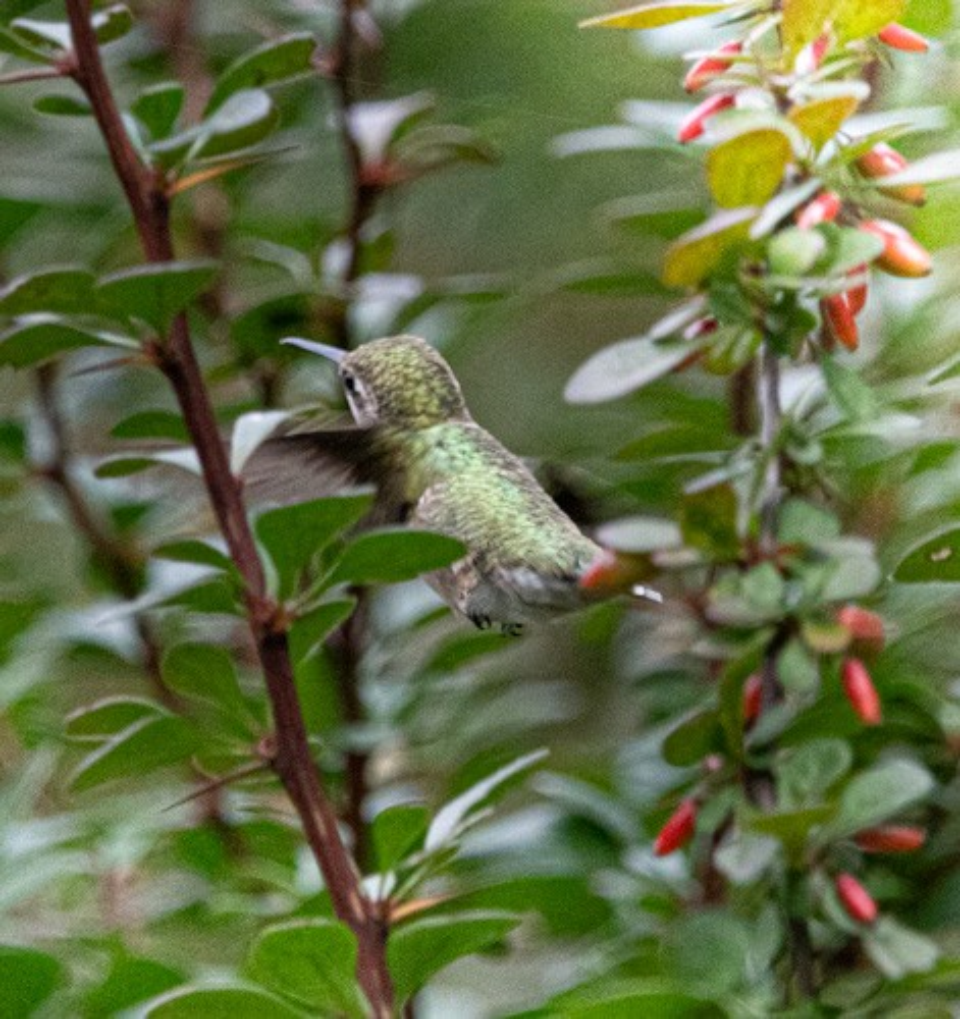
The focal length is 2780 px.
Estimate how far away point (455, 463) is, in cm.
57.7
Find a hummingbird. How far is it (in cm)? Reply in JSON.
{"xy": [443, 488], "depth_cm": 57.6}
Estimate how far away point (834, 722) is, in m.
0.567
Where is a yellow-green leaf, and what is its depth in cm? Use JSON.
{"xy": [706, 247], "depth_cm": 48.0}
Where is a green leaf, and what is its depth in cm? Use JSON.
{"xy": [394, 555], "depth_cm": 51.0}
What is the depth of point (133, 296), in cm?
52.7
